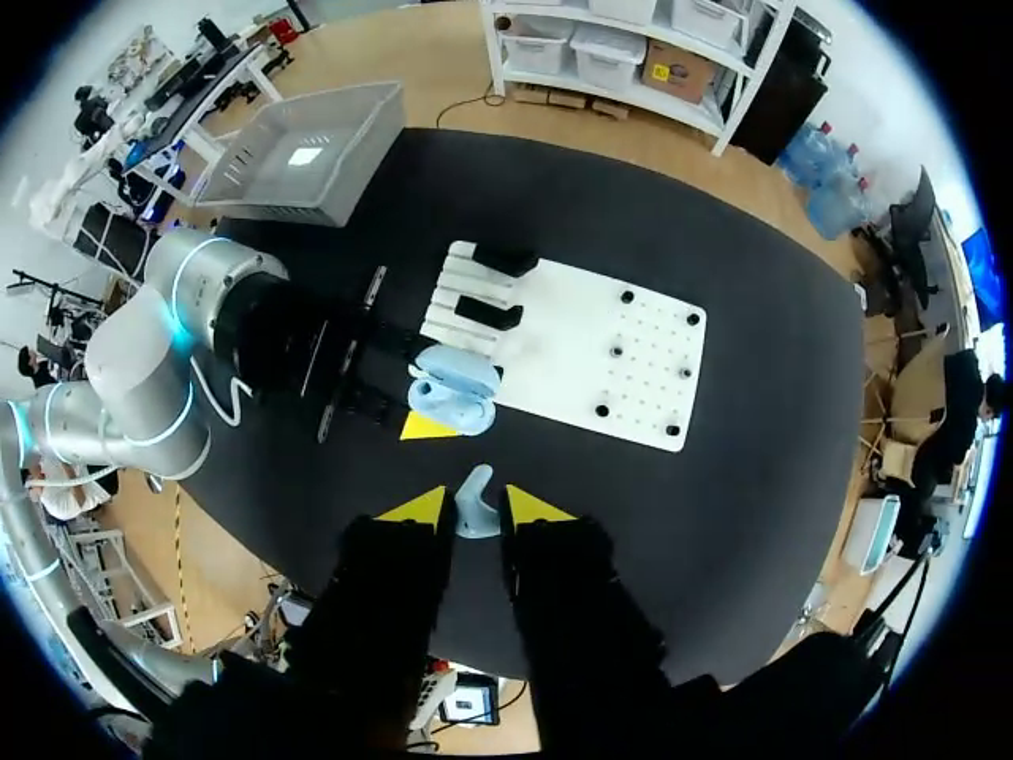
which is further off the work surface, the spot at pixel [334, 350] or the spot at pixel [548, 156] the spot at pixel [334, 350]
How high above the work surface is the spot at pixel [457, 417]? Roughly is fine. 0.15 metres
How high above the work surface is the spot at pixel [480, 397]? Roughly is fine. 0.15 metres
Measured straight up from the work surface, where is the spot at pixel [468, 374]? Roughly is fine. 0.16 metres
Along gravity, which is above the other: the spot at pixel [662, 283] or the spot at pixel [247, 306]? the spot at pixel [247, 306]
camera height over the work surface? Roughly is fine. 0.33 metres
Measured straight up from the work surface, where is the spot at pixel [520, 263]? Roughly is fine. 0.04 metres
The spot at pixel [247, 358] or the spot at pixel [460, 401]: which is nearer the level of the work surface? the spot at pixel [460, 401]
